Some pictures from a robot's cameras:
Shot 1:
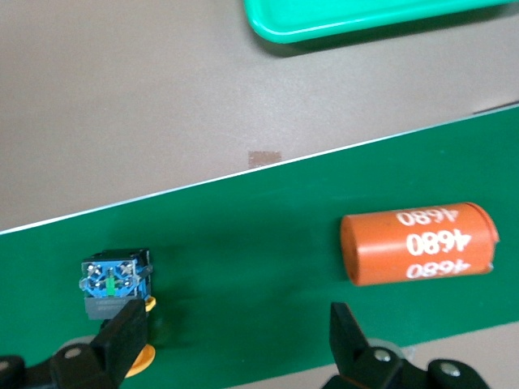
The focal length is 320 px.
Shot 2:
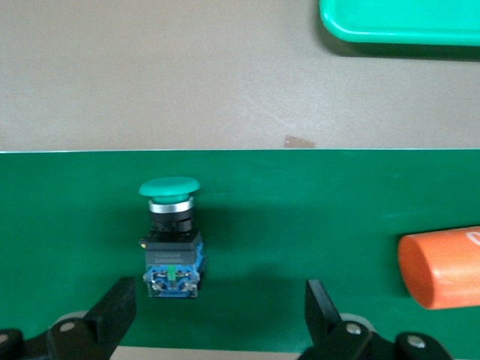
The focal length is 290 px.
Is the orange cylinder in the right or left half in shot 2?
right
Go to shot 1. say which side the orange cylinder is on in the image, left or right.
right
